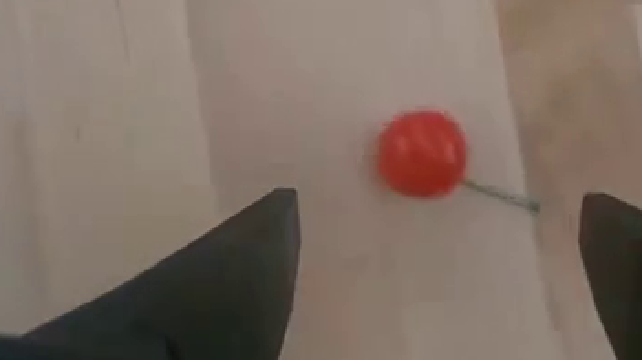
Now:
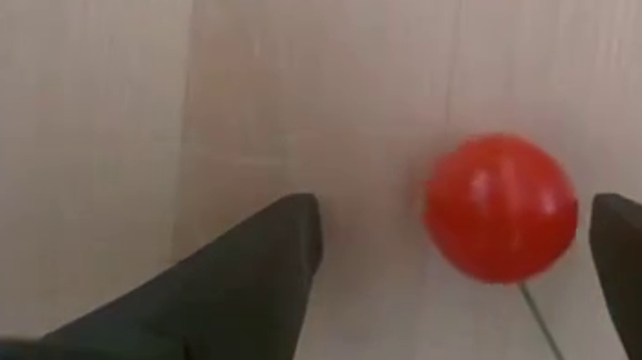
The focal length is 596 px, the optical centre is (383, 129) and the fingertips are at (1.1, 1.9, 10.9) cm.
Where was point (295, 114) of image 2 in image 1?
[278, 133]
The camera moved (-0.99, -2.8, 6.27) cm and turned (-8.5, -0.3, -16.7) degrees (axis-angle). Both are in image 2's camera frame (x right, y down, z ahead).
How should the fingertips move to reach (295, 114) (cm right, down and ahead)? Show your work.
Match in image 1: (278, 133)
Lens distortion: small
Without the rotation = (278, 133) rotated by (8.5, 0.3, 16.7) degrees = (296, 15)
Parallax in y = 15 − 114 = -99 px
Pixels from centre = 15 − 129 = -114 px
Depth = (focal length × move down − pixels from centre × move ahead) ÷ parallax = (596 × (-2.8) − (-114) × 6.27) ÷ (-99) = (-1668.8 − (-714.78)) ÷ (-99) = -954.02 ÷ (-99) = 9.6 cm
Right of the camera = (x − centre x) × depth ÷ focal length = (295 − 383) × 9.6 ÷ 596 = -1.4 cm
Down from the camera = (y − centre y) × depth ÷ focal length = (114 − 129) × 9.6 ÷ 596 = -0.2 cm
Offset = (right, down, depth) − fingertips = (-1.4, -0.2, 9.6) − (1.1, 1.9, 10.9) = (-2.5, -2.1, -1.3) cm
Would closing now pinch that exact spot? no
